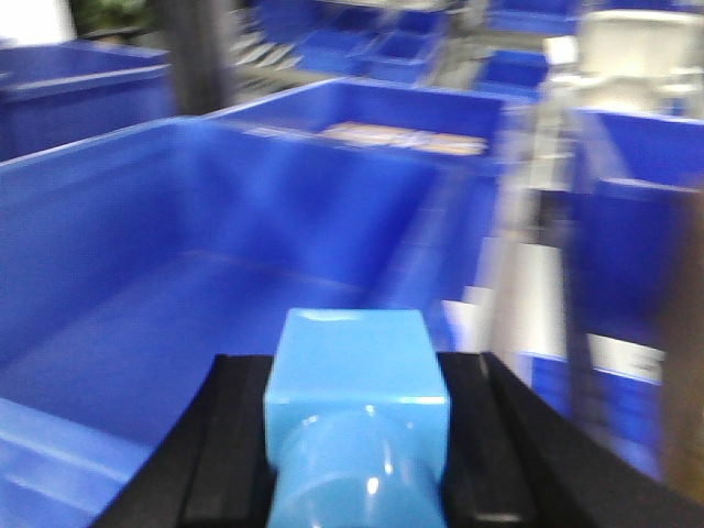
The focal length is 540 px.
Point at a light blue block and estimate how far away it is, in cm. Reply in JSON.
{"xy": [358, 400], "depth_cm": 8.3}
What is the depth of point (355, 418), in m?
0.082
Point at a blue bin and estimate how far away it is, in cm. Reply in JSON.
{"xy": [67, 92], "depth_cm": 68.5}
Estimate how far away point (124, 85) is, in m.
0.784
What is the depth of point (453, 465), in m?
0.081
